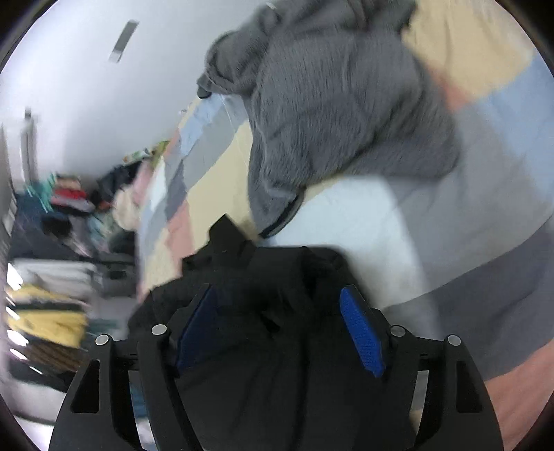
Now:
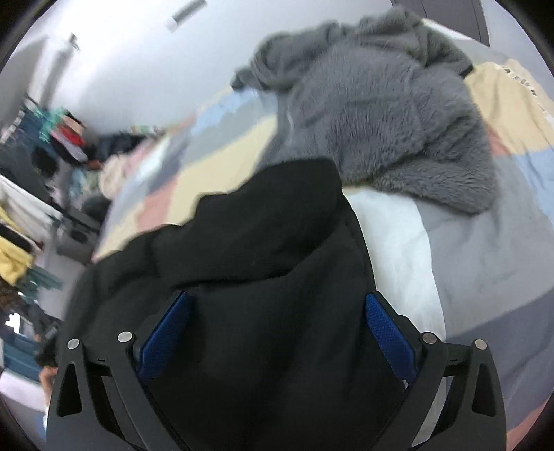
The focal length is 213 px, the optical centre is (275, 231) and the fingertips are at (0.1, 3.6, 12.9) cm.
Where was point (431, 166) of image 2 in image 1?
[387, 149]
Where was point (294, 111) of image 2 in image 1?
[260, 122]
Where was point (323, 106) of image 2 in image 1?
[280, 119]
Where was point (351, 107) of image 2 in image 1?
[302, 118]
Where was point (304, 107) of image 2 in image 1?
[266, 117]
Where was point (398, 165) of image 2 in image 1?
[358, 156]
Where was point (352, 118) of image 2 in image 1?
[306, 127]
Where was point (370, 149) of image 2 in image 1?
[330, 149]
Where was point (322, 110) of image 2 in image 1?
[281, 122]
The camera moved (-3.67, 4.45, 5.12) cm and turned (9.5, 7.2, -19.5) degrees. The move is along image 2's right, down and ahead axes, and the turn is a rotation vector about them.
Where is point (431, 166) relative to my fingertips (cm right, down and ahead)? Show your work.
In image 1: (387, 149)
Lens distortion: too large to triangulate
Estimated depth ≈ 14.3 cm
Right of the camera ≈ 13.7 cm
Down from the camera ≈ -5.7 cm
From the fingertips = (right, down, depth) − fingertips = (13.7, -5.7, 14.3) − (0.1, 3.6, 12.9) = (13.6, -9.3, 1.4) cm
Would the fingertips close on that exact spot? no
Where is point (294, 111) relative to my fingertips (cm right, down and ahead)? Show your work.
In image 1: (260, 122)
Lens distortion: too large to triangulate
Estimated depth ≈ 25.5 cm
Right of the camera ≈ 2.6 cm
Down from the camera ≈ -16.3 cm
From the fingertips = (right, down, depth) − fingertips = (2.6, -16.3, 25.5) − (0.1, 3.6, 12.9) = (2.5, -19.9, 12.6) cm
Would the fingertips close on that exact spot? no
